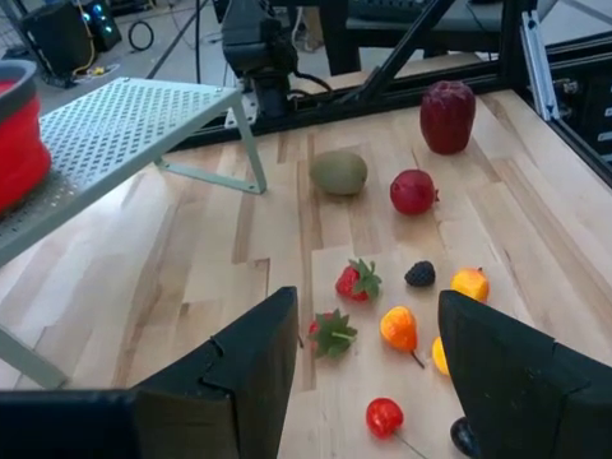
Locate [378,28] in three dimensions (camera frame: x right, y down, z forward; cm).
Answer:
(13.8, -38.1, 77.6)

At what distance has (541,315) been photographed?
1.040ft

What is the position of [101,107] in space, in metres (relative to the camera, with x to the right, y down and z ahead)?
(-0.231, -0.138, 0.480)

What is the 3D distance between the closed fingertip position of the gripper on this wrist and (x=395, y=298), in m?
0.26

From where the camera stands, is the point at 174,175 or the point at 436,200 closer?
the point at 436,200

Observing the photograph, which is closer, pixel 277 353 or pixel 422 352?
pixel 277 353

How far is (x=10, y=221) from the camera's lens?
0.32 metres

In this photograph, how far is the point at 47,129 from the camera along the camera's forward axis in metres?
0.45

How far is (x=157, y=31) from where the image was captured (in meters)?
4.60

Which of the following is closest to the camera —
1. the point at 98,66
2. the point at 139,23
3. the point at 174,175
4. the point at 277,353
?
the point at 277,353

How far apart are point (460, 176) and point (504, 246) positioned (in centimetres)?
12.3

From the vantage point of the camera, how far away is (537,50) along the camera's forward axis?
1.752 ft

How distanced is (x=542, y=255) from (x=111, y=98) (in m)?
0.50

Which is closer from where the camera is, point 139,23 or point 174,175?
point 174,175

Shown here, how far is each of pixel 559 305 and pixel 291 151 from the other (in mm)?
398

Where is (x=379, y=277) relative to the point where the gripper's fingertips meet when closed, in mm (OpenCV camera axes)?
(52, 25, 276)

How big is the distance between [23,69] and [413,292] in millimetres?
373

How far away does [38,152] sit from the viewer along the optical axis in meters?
0.34

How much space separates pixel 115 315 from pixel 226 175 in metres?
0.24

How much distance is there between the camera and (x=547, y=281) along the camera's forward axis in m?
0.34

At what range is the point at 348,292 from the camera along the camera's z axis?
0.36 m

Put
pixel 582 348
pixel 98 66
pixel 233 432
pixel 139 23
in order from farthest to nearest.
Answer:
pixel 139 23
pixel 98 66
pixel 582 348
pixel 233 432

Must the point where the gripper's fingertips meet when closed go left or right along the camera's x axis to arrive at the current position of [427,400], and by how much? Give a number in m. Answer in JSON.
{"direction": "right", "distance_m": 0.070}

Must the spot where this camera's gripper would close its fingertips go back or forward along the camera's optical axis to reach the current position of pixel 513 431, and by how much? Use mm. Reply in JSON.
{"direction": "back", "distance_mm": 39}

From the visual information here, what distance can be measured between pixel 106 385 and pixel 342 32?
2.497ft

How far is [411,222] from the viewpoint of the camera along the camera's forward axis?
1.421ft

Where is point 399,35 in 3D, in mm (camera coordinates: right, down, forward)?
(174, -360, 755)
